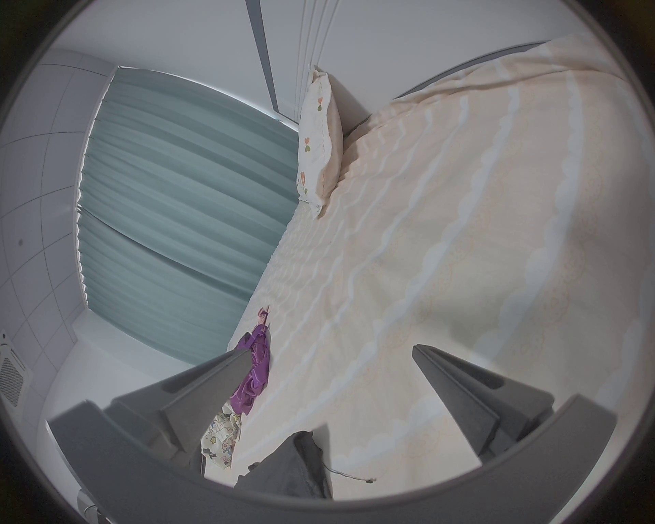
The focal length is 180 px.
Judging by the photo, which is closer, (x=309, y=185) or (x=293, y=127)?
(x=309, y=185)

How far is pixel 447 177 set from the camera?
15.4cm

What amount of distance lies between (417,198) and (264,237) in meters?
1.515

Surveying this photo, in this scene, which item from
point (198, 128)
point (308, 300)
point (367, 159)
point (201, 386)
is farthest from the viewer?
point (198, 128)

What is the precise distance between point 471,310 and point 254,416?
49.1 centimetres

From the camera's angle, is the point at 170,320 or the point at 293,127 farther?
the point at 170,320

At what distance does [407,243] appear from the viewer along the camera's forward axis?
0.174m

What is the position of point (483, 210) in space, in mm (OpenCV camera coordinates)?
(124, -41, 108)

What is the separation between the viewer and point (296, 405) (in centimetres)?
21.2

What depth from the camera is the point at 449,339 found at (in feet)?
0.326

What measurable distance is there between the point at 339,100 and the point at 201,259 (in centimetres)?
169.7

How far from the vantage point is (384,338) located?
149mm

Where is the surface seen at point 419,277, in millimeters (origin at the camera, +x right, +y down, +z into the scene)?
(81, 13, 144)

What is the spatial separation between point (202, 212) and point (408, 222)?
1.668 metres

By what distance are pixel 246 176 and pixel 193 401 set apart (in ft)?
5.154

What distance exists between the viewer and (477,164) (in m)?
0.123

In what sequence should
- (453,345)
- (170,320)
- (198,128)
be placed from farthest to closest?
(170,320) → (198,128) → (453,345)

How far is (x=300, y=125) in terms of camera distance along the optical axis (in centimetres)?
48.4

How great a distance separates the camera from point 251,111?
1.060 m

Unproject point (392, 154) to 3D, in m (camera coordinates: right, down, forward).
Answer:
(0.119, -0.195, 0.280)

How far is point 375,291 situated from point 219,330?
2.313 metres

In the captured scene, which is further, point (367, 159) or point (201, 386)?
point (367, 159)

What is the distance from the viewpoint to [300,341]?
0.290 meters
